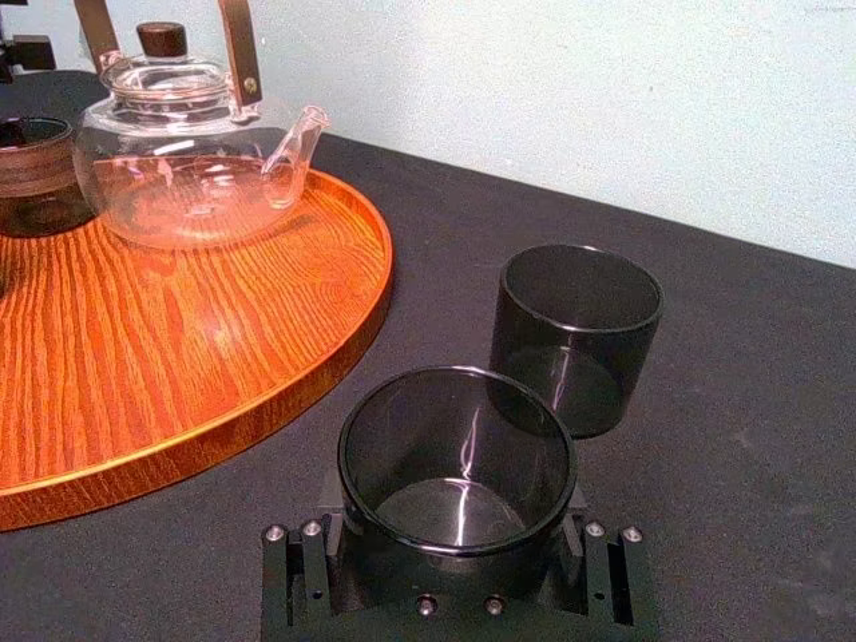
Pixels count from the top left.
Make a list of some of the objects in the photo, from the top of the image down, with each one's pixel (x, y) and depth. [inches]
- clear glass teapot: [183, 150]; 11.8 in
- round wooden tray: [127, 371]; 9.7 in

